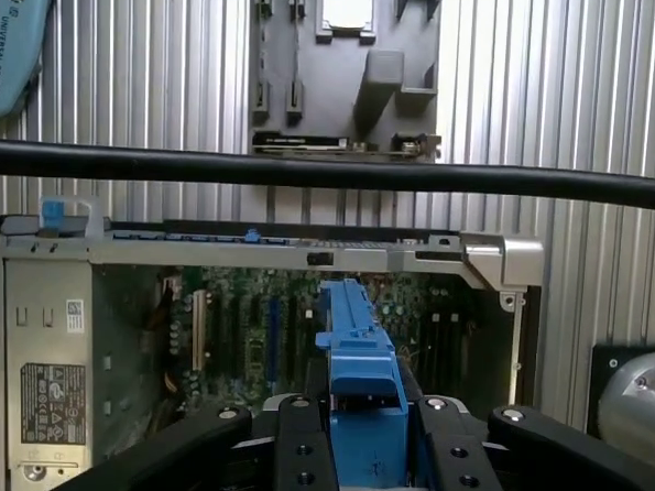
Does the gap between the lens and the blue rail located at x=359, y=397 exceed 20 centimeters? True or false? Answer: False.
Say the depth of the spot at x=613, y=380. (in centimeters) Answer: Approx. 50.0 centimeters.
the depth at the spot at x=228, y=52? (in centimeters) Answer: Approx. 48.0 centimeters.
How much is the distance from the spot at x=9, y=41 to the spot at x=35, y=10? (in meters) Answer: Approx. 0.042 meters.
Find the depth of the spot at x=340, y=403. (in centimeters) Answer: Approx. 11.6 centimeters.
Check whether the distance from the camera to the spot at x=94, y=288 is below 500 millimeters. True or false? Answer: True.
